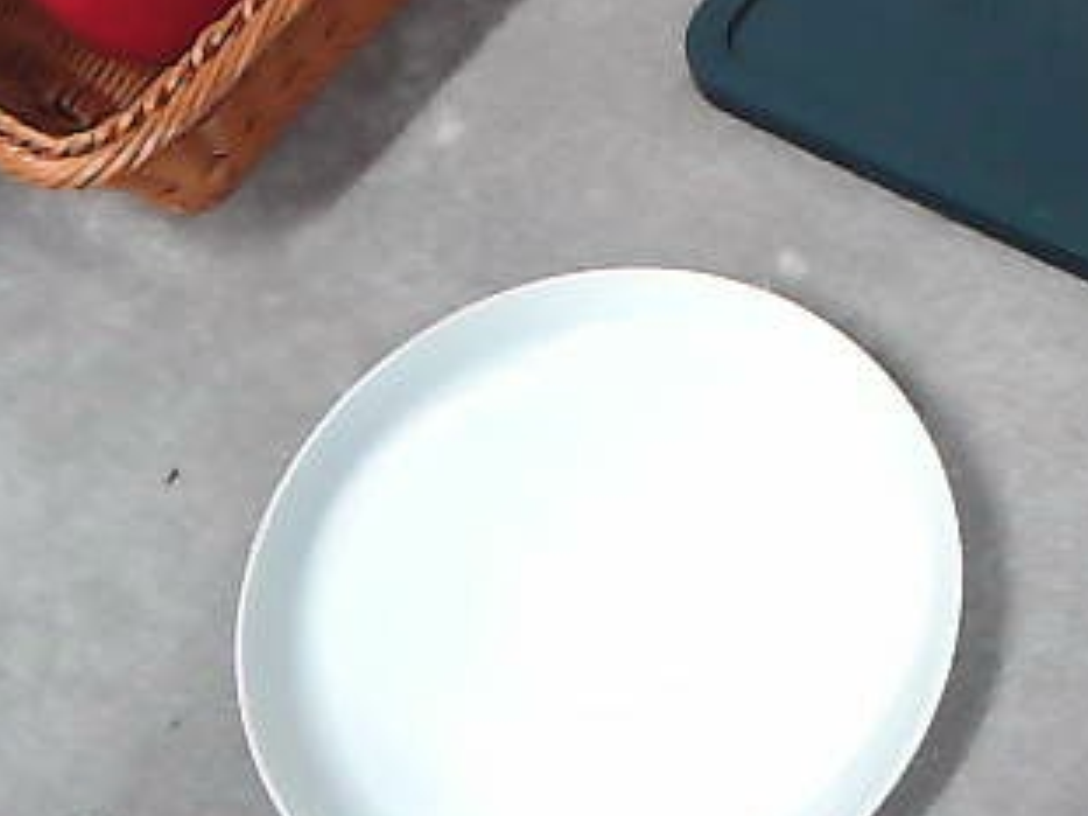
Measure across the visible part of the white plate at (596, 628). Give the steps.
Actual size ≈ 18.4 cm
Edges: (239, 616), (956, 616)
Apparent size = 956 − 239 = 717 px
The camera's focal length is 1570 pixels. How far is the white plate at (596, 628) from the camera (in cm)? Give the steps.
Depth = focal length × actual size ÷ apparent size = 1570 × 18.4 ÷ 717 = 40.3 cm
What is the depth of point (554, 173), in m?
0.479
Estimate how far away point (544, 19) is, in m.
0.508
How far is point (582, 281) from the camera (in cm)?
43.5
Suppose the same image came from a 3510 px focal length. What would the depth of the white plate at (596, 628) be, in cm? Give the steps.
Depth = focal length × actual size ÷ apparent size = 3510 × 18.4 ÷ 717 = 90.1 cm
